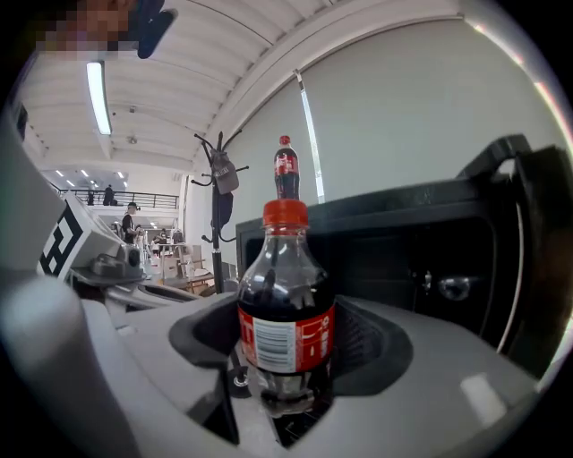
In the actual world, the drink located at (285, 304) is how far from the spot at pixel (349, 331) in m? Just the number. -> 0.044
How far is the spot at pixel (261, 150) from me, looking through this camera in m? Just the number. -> 1.200
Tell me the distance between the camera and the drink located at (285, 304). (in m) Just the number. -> 0.056
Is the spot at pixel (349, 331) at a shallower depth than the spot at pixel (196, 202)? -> yes
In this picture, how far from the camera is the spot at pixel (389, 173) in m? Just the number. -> 0.522
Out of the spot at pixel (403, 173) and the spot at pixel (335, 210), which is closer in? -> spot at pixel (335, 210)
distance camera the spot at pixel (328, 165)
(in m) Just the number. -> 0.741
